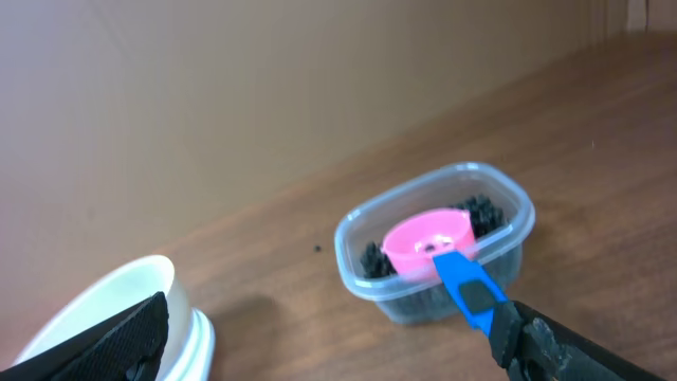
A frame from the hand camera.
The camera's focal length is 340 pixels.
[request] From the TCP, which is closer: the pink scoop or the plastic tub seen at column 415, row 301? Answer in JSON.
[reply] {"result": "plastic tub"}
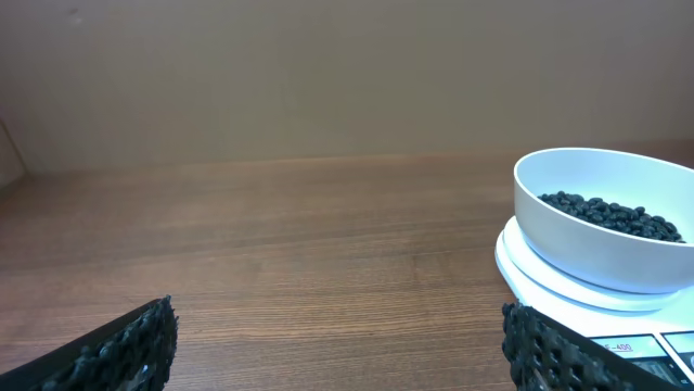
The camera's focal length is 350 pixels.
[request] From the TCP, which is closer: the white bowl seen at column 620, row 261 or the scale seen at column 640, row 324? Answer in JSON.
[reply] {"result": "white bowl"}
